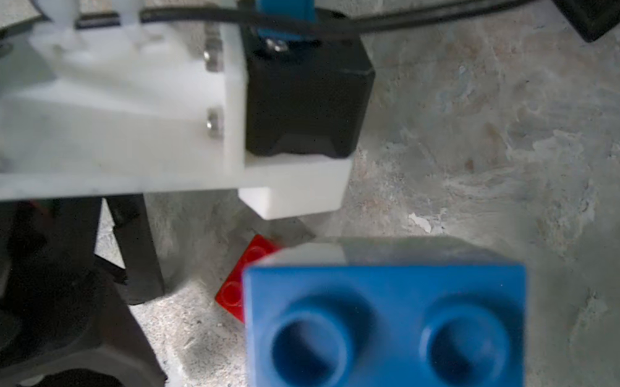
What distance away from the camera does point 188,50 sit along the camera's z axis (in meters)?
0.110

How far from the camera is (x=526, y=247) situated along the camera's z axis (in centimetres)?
16.4

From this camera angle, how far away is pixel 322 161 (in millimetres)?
121

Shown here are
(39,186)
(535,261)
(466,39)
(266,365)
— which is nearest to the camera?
(266,365)

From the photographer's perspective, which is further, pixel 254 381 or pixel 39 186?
pixel 39 186

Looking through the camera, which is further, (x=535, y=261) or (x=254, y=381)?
(x=535, y=261)

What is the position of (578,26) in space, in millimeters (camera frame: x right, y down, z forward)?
(119, -68, 177)

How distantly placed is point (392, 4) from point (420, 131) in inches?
2.28

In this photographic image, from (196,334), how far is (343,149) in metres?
0.117

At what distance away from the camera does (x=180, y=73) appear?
0.109m

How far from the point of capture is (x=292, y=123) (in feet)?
0.367

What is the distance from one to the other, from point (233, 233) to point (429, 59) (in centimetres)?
11.5

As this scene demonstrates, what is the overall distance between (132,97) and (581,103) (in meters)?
0.171

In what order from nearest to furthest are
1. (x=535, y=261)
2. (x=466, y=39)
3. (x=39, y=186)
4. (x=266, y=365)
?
(x=266, y=365), (x=39, y=186), (x=535, y=261), (x=466, y=39)

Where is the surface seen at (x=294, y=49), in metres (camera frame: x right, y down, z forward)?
(-0.003, -0.032, 0.109)

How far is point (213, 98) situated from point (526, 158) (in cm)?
13.2

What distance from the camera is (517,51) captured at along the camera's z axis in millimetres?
183

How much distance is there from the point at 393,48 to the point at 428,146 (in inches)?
1.81

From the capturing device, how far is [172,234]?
0.667ft

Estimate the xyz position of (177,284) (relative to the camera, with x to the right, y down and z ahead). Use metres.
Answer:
(-0.058, 0.040, 0.198)

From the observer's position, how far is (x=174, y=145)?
10.8 cm

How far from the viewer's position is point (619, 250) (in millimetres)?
154

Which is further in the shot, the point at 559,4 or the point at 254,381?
the point at 559,4
